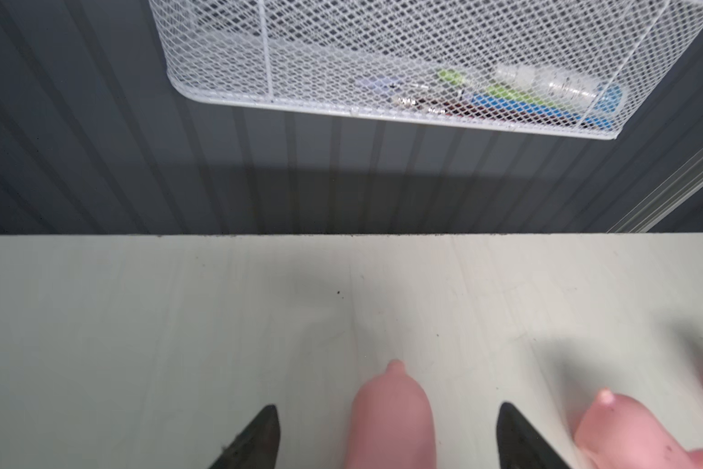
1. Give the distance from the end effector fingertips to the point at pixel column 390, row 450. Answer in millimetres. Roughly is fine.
8
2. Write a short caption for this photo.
A gripper reaches toward a smooth pink object on a pale surface, with a white mesh basket above.
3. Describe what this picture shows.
Smooth, rounded pink objects with small nubs rest on a pale surface near two dark gripper fingers, while a white wire mesh basket holding a few colourful items is in front of a dark ribbed panel.
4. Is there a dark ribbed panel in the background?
Yes, a dark grey panel with ribbed lines is behind the pale surface.
